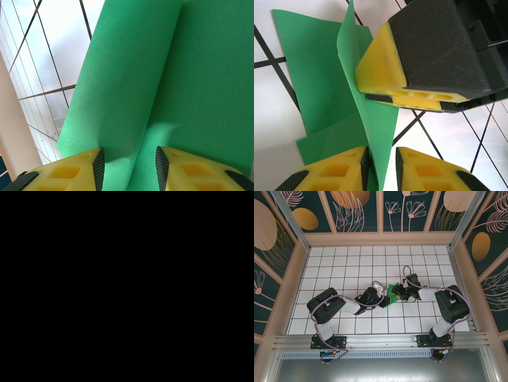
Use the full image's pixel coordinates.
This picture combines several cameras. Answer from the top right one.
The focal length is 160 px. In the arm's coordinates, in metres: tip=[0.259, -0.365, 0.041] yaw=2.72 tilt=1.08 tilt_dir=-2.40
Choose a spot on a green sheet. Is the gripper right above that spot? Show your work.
Green sheet: pixel (326, 79)
Going straight down, the gripper lands at: (356, 158)
Error right in the image: about -0.033 m
Error up in the image: about 0.056 m
Image right, in the arm's axes = (cos(yaw), sin(yaw)) = (cos(2.72), sin(2.72)) = (-0.912, 0.409)
Image up, in the arm's axes = (-sin(yaw), cos(yaw)) = (-0.409, -0.912)
Move = error right * image right + error up * image up = -0.033 * (-0.912, 0.409) + 0.056 * (-0.409, -0.912) = (0.007, -0.065) m
Goal = tip + move = (0.259, -0.365) + (0.007, -0.065) = (0.266, -0.430) m
Length of the move = sqrt(0.007^2 + (-0.065)^2) = 0.065 m
Lined up (within 0.02 m)? 0.065 >= 0.02, so no
